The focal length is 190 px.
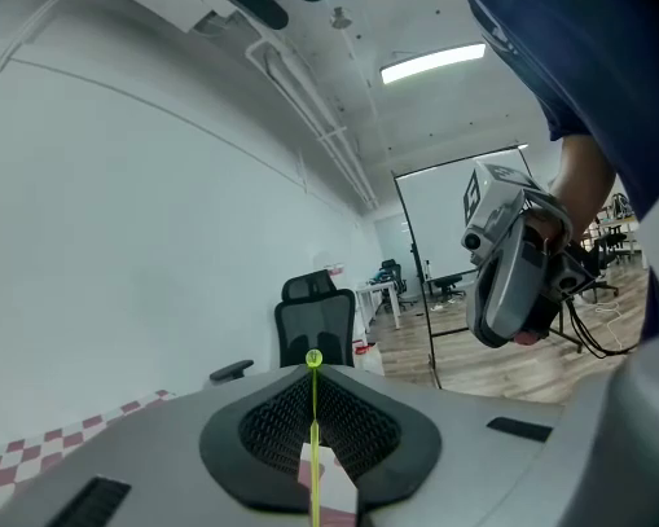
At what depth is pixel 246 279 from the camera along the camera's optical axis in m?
1.07

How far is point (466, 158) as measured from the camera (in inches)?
53.48

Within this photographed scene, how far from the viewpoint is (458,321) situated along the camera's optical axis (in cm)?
253.0

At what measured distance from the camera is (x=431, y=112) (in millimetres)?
3047

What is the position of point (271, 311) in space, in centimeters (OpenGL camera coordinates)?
(-37.1, -30.9, -119.5)

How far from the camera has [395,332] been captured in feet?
9.40

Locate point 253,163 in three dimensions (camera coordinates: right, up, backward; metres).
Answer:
(-0.603, 0.809, -1.401)

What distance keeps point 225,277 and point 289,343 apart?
1.729ft

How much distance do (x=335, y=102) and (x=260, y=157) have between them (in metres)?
2.12

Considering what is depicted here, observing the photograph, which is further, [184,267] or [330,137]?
[330,137]

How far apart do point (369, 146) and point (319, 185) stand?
221.6cm

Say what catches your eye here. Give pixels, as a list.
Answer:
- star stick [313,453]

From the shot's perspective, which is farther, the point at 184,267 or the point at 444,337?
the point at 444,337

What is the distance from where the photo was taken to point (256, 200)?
134.9cm

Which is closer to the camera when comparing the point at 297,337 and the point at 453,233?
the point at 297,337

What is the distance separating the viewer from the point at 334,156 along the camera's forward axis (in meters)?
2.57

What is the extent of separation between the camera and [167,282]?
25.46 inches

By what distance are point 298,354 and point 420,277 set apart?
1.05m
